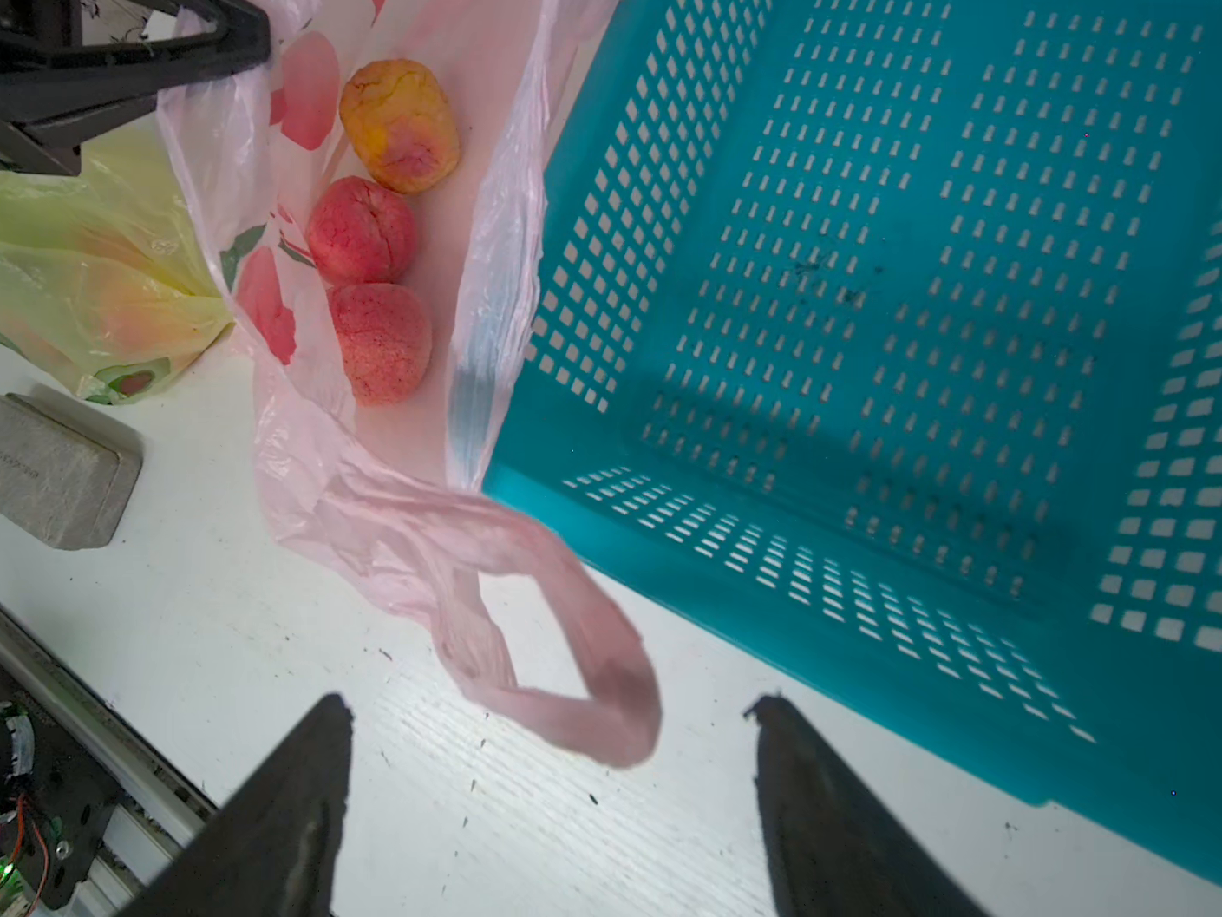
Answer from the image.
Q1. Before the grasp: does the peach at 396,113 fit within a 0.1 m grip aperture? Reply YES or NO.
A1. YES

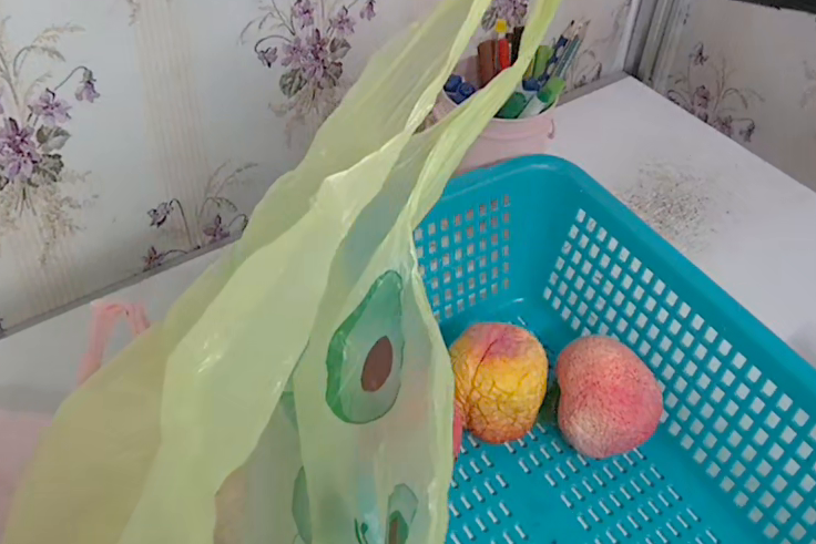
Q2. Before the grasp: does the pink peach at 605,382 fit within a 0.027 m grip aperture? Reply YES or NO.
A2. NO

